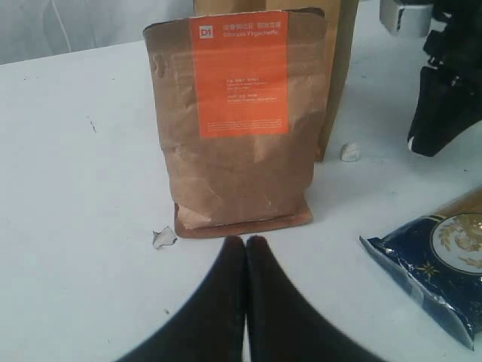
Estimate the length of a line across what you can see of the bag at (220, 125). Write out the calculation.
True size ≈ 11.7 cm
Opposite edges: (159, 132), (324, 114)
Size in the image = √((324 − 159)² + (132 − 114)²) = 166 px
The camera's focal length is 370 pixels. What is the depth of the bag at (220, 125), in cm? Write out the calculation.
Depth = focal length × true size ÷ size in the image = 370 × 11.7 ÷ 166 = 26.1 cm
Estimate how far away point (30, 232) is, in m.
0.324
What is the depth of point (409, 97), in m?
0.487
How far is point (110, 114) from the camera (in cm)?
46.7
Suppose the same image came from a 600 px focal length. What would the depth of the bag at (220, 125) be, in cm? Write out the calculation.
Depth = focal length × true size ÷ size in the image = 600 × 11.7 ÷ 166 = 42.3 cm
